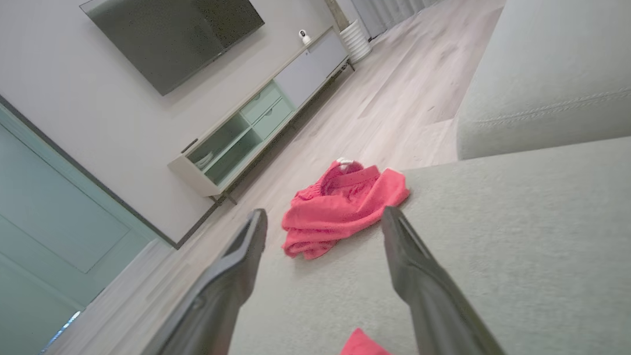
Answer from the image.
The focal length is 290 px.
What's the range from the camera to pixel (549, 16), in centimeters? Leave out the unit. 52.1
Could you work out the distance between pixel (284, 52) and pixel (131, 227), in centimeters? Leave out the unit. 234.9
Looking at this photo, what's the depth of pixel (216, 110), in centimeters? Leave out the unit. 248.5
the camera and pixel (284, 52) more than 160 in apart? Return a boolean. false
